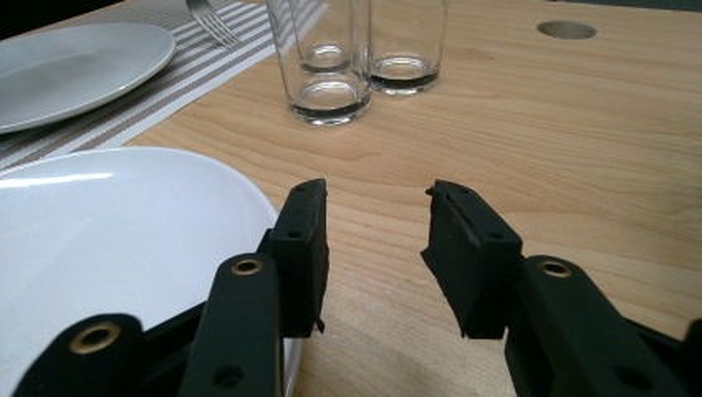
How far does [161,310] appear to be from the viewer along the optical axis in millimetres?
141

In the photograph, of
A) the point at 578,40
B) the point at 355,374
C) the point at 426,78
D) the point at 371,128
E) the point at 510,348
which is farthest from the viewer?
the point at 578,40

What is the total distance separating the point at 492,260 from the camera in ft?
0.239

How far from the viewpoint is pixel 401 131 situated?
0.224m

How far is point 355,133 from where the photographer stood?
22.6 centimetres

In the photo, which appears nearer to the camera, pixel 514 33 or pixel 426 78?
pixel 426 78

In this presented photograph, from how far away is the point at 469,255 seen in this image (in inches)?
3.05

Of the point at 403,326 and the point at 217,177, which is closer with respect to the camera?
the point at 403,326

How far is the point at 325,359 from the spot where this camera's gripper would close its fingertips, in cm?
5.3

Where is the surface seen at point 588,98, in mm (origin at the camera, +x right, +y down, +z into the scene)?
(161, -68, 240)

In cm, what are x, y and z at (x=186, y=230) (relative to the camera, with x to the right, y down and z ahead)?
(-7.6, 1.4, 16.7)

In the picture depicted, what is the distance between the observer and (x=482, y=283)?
75 mm

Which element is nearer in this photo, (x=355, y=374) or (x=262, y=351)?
(x=262, y=351)

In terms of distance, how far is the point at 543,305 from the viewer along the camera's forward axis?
6.1 centimetres

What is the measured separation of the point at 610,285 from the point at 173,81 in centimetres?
32.0

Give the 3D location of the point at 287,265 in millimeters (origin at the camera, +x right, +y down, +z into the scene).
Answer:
(-13, 14, 77)

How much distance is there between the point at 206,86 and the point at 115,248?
166mm

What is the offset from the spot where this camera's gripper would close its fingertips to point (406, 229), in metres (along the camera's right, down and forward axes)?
(0.018, 0.005, 0.055)

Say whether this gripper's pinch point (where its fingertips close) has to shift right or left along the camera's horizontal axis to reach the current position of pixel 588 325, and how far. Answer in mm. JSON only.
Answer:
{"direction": "right", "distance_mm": 28}

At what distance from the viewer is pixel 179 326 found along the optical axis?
6.8cm

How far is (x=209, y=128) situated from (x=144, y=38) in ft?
0.567

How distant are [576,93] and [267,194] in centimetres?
22.0

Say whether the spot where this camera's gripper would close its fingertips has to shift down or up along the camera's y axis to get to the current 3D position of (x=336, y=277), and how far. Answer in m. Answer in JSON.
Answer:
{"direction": "down", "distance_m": 0.024}

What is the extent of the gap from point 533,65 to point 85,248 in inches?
12.56

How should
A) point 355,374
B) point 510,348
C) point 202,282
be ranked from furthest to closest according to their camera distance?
point 202,282, point 355,374, point 510,348

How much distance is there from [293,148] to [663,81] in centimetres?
26.2

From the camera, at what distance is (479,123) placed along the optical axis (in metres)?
0.226
